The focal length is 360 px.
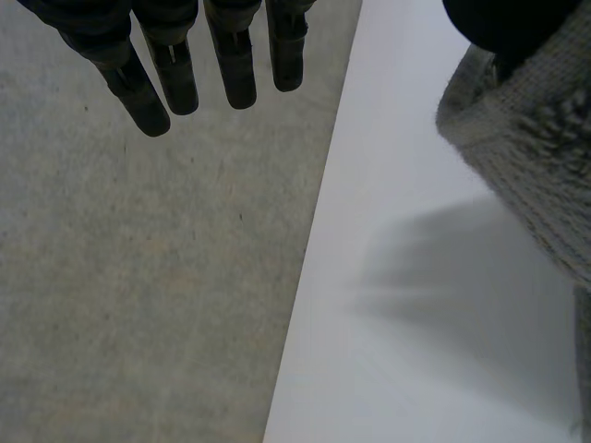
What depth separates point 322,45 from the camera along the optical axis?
564 mm

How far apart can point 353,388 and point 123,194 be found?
0.341 m

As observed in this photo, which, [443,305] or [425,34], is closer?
[443,305]

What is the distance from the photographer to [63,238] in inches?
16.17

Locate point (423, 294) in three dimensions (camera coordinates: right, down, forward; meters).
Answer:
(0.107, 0.059, 0.304)

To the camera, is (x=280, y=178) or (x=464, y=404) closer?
(x=464, y=404)

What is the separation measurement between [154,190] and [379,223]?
0.276 metres

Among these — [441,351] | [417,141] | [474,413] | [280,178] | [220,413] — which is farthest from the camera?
[280,178]

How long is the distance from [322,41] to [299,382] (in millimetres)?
494

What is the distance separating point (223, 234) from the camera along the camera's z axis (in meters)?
0.473

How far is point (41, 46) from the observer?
42.8 cm

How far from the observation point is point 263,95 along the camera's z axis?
1.703 ft

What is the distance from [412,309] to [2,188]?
0.447 m

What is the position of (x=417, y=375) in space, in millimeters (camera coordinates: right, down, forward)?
(96, 119, 285)

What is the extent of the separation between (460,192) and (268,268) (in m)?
0.269

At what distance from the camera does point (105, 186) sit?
17.04 inches

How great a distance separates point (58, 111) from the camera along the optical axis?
16.77 inches

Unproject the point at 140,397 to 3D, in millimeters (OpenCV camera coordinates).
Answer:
(-181, 201, 417)

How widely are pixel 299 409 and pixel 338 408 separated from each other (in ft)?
0.236

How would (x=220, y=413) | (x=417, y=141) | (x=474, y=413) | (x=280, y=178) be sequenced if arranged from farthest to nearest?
(x=280, y=178) > (x=220, y=413) > (x=417, y=141) > (x=474, y=413)

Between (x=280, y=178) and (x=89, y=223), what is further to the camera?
(x=280, y=178)

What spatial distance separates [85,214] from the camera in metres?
0.422

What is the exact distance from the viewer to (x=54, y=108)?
42.4 centimetres
